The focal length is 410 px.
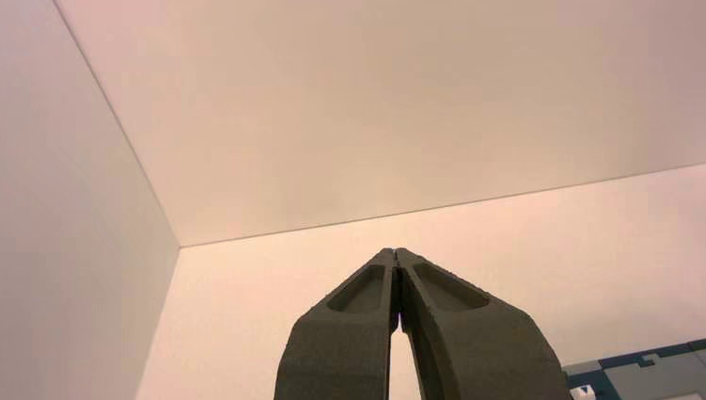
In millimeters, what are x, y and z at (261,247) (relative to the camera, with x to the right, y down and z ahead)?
(-150, 78, 685)

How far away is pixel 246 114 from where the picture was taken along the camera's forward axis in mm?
567

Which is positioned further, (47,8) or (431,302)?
(47,8)

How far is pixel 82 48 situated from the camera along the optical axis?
0.491 meters

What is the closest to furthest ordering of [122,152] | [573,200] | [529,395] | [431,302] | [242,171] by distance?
[529,395], [431,302], [122,152], [242,171], [573,200]

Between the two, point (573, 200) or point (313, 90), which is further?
point (573, 200)

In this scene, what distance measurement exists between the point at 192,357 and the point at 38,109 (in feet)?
1.127

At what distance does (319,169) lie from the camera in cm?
63.7

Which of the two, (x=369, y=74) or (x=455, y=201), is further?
(x=455, y=201)

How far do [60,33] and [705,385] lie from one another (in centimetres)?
76.9

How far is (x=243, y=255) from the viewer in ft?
2.213

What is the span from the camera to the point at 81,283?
458 millimetres

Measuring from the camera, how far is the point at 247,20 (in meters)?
0.491

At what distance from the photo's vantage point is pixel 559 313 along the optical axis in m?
0.537

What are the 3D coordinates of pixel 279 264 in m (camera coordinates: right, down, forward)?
(-0.115, 0.103, 0.650)

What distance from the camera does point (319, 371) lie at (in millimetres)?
72

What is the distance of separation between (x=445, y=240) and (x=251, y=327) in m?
0.320

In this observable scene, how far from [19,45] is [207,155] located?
0.240 metres

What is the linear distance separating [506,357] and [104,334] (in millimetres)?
535

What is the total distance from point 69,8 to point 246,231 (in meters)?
0.382

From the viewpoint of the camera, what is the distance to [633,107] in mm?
631

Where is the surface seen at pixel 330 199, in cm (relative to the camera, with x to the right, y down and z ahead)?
(-3.6, -0.2, 67.5)

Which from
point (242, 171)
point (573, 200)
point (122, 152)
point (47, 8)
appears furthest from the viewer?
point (573, 200)
